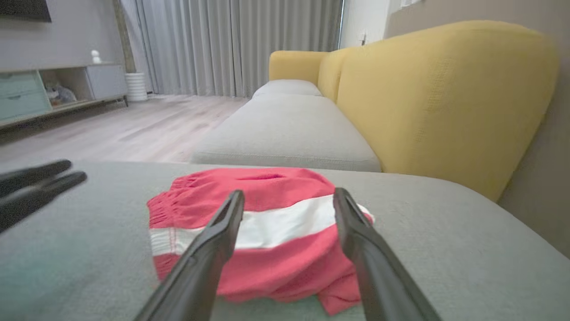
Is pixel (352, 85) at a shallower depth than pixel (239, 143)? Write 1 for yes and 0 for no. 0
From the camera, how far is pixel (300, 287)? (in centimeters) 17.7 cm
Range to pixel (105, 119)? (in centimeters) 212.1 cm
